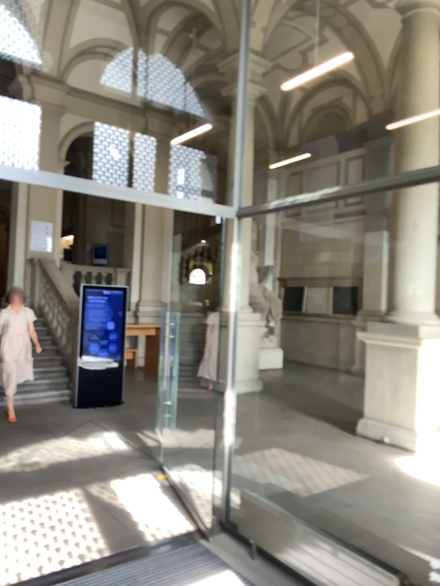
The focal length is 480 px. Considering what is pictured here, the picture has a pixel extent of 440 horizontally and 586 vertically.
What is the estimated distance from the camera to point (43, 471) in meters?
4.30

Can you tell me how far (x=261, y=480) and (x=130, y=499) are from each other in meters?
1.23

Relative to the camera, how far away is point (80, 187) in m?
2.89

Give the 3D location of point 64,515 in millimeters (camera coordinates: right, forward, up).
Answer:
(-1137, 3512, -1678)

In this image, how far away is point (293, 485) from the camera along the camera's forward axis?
4293mm

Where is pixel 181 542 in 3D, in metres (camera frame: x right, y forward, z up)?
(-0.26, 3.23, -1.73)

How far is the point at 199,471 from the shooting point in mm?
4523

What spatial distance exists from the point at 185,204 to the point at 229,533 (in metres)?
2.36

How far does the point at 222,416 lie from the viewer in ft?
11.7

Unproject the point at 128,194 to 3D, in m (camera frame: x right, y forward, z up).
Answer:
(-0.60, 3.18, 0.61)

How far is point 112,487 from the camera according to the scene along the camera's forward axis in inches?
159

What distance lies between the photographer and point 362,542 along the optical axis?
3.34 m

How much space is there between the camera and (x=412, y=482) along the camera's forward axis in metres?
4.41

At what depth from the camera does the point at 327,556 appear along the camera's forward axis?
2.52m
